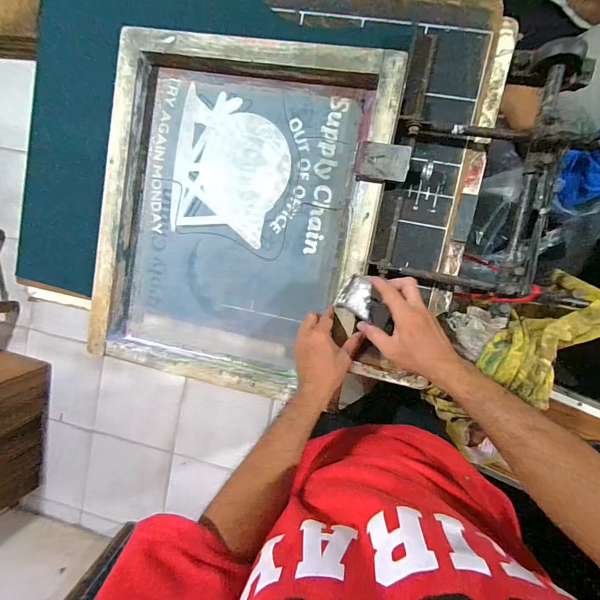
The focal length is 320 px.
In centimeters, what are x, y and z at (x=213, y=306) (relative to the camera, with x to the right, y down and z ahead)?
(-15.9, 1.1, 58.8)

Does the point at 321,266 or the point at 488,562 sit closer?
the point at 488,562

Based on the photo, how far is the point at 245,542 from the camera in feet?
1.05

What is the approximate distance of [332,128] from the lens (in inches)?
20.92

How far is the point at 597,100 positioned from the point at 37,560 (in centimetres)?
262.3

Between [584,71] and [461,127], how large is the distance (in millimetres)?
211

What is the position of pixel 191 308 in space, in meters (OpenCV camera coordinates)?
(-0.202, 0.016, 0.595)

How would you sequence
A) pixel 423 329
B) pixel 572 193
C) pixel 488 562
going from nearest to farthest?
pixel 488 562 < pixel 423 329 < pixel 572 193

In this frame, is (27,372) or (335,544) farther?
(27,372)

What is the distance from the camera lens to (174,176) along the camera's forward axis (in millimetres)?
575

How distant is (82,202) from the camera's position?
690 mm

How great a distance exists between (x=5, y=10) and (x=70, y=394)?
1639 millimetres

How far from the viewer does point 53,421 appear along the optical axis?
1.51 meters

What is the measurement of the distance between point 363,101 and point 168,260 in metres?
0.43

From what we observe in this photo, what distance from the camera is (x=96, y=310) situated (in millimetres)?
587

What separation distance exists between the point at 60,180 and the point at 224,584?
746 mm

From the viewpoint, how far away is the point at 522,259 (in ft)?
1.61

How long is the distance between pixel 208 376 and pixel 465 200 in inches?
20.77

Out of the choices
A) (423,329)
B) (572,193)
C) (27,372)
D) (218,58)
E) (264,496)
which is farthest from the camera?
(27,372)

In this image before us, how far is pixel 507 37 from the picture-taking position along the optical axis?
487mm

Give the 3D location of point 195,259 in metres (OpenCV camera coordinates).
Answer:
(-0.191, -0.075, 0.582)

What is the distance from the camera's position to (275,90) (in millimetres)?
537
